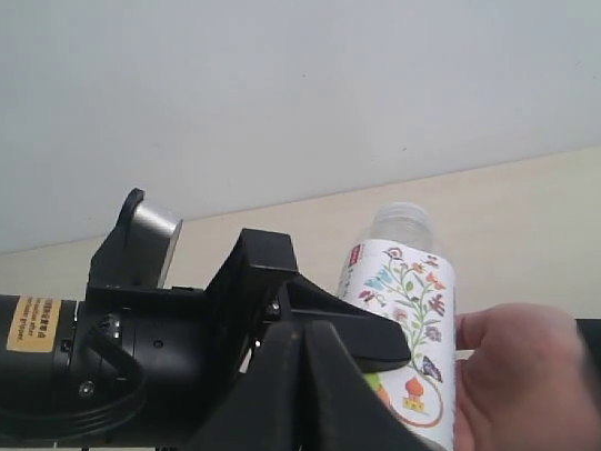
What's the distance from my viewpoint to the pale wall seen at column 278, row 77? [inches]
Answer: It's about 21.6 in away.
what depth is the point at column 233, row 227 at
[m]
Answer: The camera is 0.643 m from the point at column 233, row 227.
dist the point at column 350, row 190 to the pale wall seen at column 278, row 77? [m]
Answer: About 0.156 m apart.
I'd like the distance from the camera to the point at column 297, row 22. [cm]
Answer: The point at column 297, row 22 sits about 51.1 cm away.
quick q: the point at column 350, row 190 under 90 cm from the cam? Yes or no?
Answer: yes
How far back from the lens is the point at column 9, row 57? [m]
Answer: 0.588 m or so.
